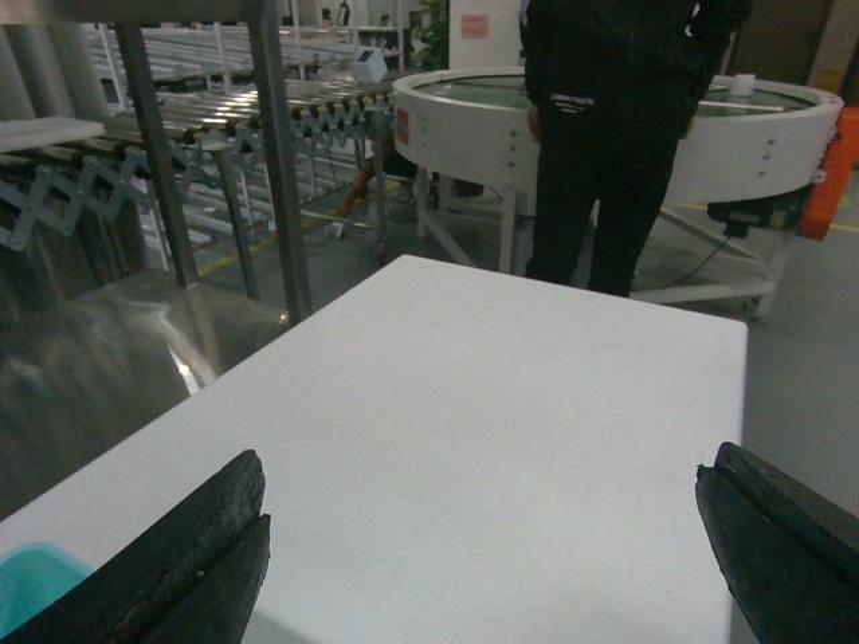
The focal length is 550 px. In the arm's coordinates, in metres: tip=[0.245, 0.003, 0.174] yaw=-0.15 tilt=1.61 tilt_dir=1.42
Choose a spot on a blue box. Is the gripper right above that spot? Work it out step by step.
Blue box: at (36, 573)
Where the gripper would land: below the picture
Error right in the picture ≈ -0.208 m
Error up in the picture ≈ 0.102 m
Picture right, in the arm's axes = (cos(yaw), sin(yaw)) = (cos(-0.15), sin(-0.15)) = (0.989, -0.149)
Picture up, in the arm's axes = (-sin(yaw), cos(yaw)) = (0.149, 0.989)
Move = error right × picture right + error up × picture up = -0.208 × (0.989, -0.149) + 0.102 × (0.149, 0.989) = (-0.191, 0.132) m
New position = tip + move = (0.245, 0.003) + (-0.191, 0.132) = (0.054, 0.135) m
Length of the move = √((-0.191)² + 0.132²) = 0.232 m
Lined up (within 0.02 m)? 0.232 ≥ 0.02, so no
